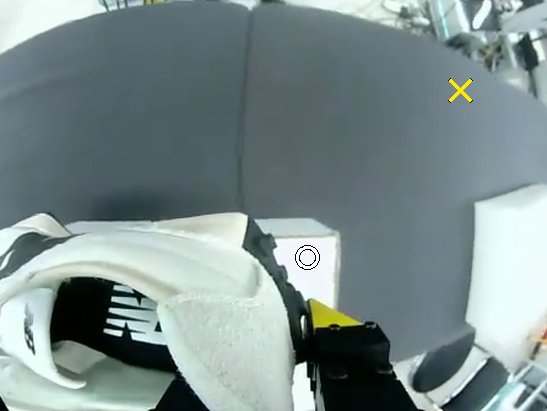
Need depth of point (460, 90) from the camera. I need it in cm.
Somewhere near 39.7 cm.
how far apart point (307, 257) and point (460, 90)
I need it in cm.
approx 47.5 cm
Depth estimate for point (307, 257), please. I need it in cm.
About 27.8 cm from the camera.
